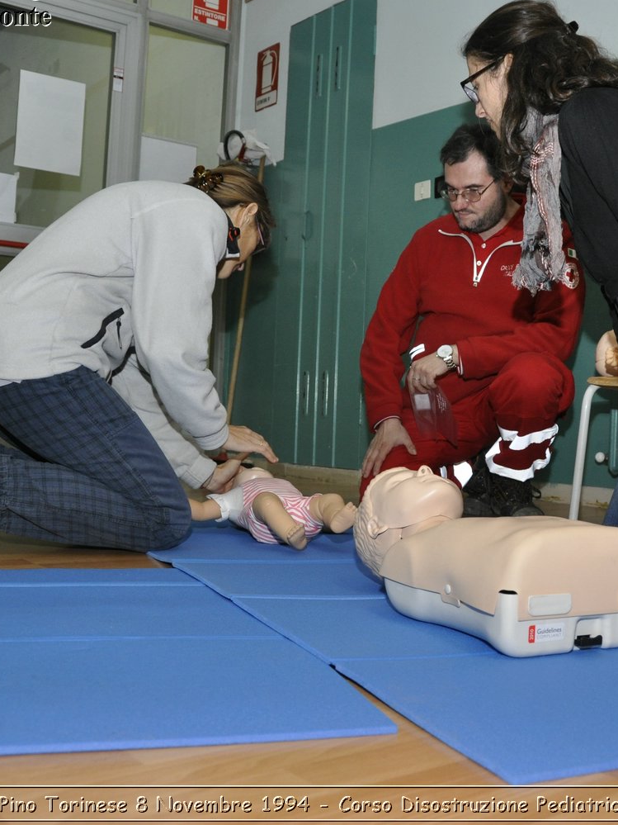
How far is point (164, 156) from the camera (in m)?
5.574
